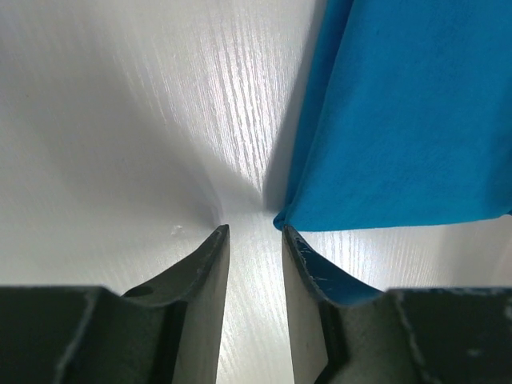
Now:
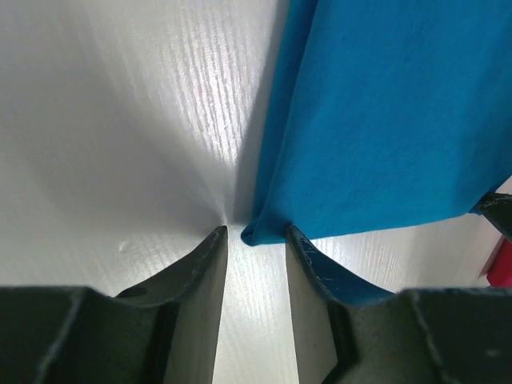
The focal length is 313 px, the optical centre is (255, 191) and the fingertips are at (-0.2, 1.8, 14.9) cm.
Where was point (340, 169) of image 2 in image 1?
[370, 159]
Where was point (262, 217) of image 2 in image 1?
[294, 204]
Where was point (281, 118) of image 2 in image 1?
[314, 109]
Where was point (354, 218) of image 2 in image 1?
[382, 211]
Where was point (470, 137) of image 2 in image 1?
[502, 135]
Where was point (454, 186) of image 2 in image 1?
[488, 186]
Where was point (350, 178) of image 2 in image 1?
[379, 170]
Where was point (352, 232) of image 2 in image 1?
[381, 226]
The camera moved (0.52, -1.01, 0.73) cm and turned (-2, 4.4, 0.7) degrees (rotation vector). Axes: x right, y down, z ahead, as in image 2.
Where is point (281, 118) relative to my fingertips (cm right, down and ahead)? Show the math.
In image 1: (314, 109)
Lens distortion: small
Without the rotation = (314, 109) rotated by (2, -4.4, -0.7) degrees = (289, 98)
Disparity in y = 98 - 118 = -20 px
Pixels from centre = 98 - 191 = -93 px
Depth = (focal length * move down - pixels from centre * move ahead) / disparity = (313 * (-1.01) - (-93) * 0.73) / (-20) = (-316.13 - (-67.89)) / (-20) = -248.24 / (-20) = 12.4 cm
Right of the camera = (x - centre x) * depth / focal length = (281 - 255) * 12.4 / 313 = 1.0 cm
Down from the camera = (y - centre y) * depth / focal length = (118 - 191) * 12.4 / 313 = -2.9 cm
Offset = (right, down, depth) - fingertips = (1.0, -2.9, 12.4) - (-0.2, 1.8, 14.9) = (1.2, -4.7, -2.5) cm
If I closed now, would that point be between the fingertips? no
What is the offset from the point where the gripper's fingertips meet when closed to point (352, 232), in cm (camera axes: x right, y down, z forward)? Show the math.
In image 1: (381, 226)
Lens distortion: small
Without the rotation = (381, 226) rotated by (2, -4.4, -0.7) degrees = (354, 213)
Disparity in y = 213 - 232 = -19 px
Pixels from centre = 213 - 191 = 22 px
Depth = (focal length * move down - pixels from centre * move ahead) / disparity = (313 * (-1.01) - 22 * 0.73) / (-19) = (-316.13 - 16.06) / (-19) = -332.19 / (-19) = 17.5 cm
Right of the camera = (x - centre x) * depth / focal length = (352 - 255) * 17.5 / 313 = 5.4 cm
Down from the camera = (y - centre y) * depth / focal length = (232 - 191) * 17.5 / 313 = 2.3 cm
Offset = (right, down, depth) - fingertips = (5.4, 2.3, 17.5) - (-0.2, 1.8, 14.9) = (5.6, 0.5, 2.6) cm
If I closed now, would that point be between the fingertips? no
